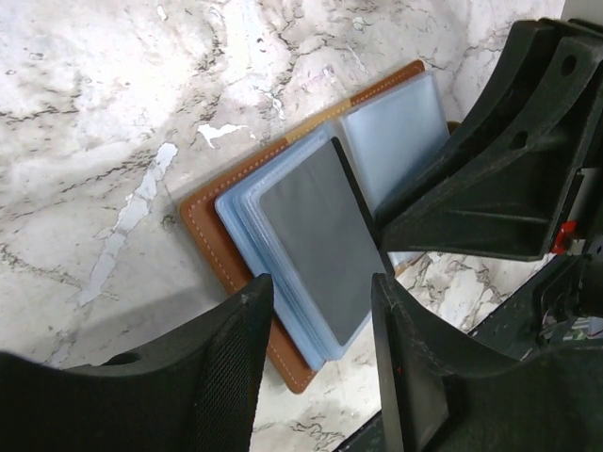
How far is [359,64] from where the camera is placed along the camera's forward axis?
0.208 metres

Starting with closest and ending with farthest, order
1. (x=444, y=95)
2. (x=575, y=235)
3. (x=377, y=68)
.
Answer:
(x=575, y=235) → (x=377, y=68) → (x=444, y=95)

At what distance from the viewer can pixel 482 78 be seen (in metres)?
0.277

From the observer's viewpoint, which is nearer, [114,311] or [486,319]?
[114,311]

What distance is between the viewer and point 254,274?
0.551 feet

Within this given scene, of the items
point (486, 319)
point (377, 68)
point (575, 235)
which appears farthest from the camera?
point (486, 319)

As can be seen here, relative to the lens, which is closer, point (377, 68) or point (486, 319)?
point (377, 68)

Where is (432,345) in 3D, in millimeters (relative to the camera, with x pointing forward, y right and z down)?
(79, 26, 24)

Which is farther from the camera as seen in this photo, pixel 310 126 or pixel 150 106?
pixel 310 126

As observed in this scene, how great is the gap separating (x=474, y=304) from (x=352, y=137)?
0.177m

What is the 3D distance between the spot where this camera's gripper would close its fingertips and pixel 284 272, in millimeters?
27

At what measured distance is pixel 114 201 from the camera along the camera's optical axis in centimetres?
14.7

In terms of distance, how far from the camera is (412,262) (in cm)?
24.2

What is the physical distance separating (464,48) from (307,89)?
138mm

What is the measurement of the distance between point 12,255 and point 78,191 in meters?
0.027

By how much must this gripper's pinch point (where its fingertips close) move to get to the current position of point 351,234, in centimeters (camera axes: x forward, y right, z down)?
(4.6, 1.7, -1.7)

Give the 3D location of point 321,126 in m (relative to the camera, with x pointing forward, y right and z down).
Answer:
(0.188, 0.010, -0.046)

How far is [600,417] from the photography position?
2.8 centimetres

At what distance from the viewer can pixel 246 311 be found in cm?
10.7

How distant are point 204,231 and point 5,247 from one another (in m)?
0.060

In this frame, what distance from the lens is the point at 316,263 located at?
0.181 m

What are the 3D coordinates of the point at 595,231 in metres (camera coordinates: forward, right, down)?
(0.179, 0.139, 0.002)

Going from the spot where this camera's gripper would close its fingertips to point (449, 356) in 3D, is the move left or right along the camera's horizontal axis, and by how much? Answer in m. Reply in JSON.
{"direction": "right", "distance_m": 0.019}

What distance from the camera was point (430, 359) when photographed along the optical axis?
0.069 m

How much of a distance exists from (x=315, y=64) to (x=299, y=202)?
0.069 metres

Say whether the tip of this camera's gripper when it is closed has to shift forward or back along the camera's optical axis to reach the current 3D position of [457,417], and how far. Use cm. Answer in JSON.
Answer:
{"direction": "back", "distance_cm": 9.9}
